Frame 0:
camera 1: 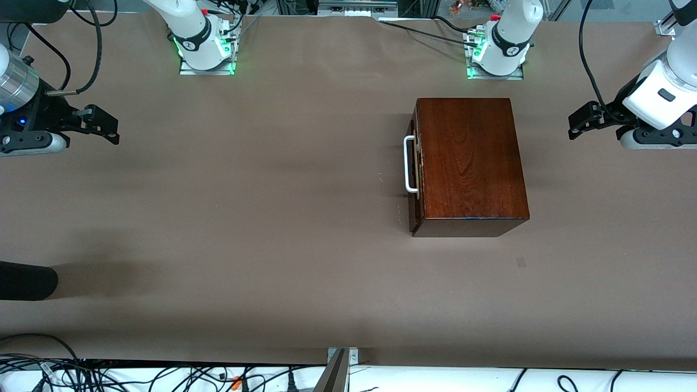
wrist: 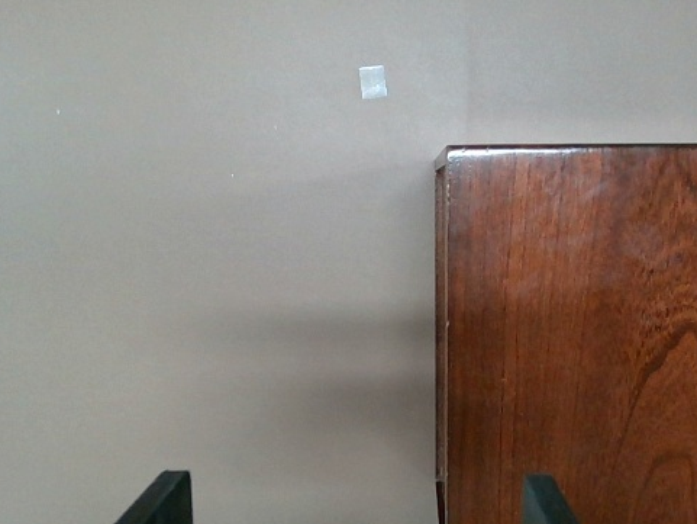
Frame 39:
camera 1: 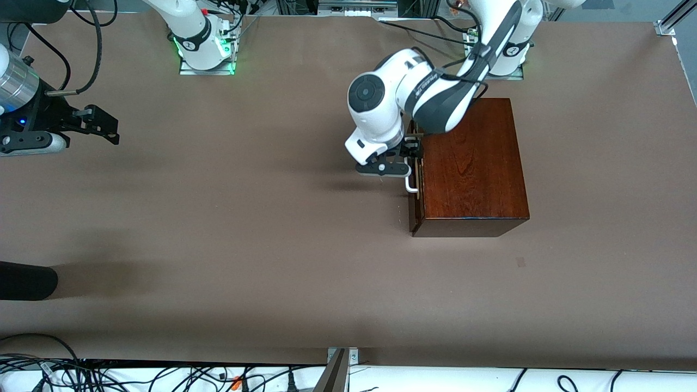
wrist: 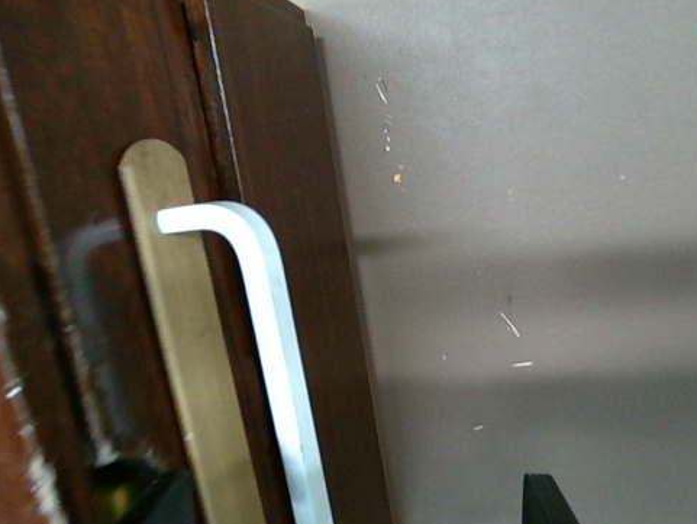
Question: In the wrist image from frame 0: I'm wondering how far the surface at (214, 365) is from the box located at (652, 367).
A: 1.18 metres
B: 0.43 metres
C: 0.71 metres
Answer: B

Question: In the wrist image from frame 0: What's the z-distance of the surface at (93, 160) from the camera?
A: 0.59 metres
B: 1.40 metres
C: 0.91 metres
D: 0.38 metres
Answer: A

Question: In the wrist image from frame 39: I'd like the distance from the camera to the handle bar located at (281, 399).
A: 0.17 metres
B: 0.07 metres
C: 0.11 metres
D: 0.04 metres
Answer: A

